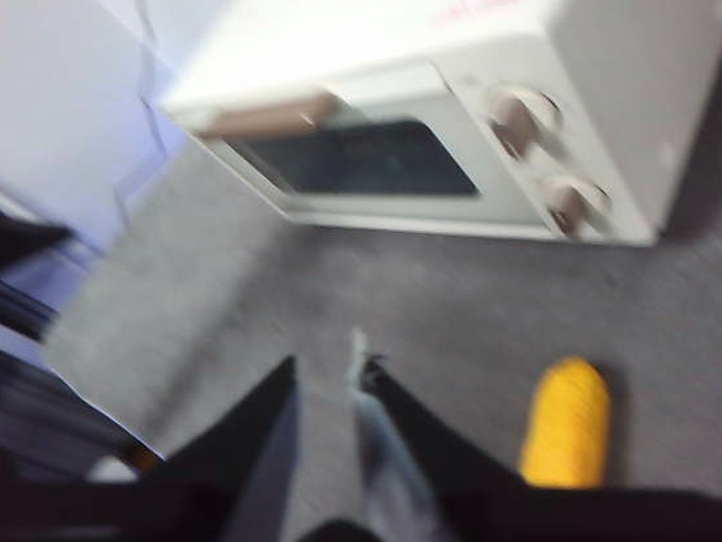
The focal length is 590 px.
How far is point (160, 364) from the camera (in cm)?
65.1
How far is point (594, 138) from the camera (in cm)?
29.1
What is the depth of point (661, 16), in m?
0.321
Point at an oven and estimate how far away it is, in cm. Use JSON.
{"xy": [451, 100], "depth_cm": 31.4}
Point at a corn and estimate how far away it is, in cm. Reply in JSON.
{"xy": [567, 420], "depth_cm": 32.4}
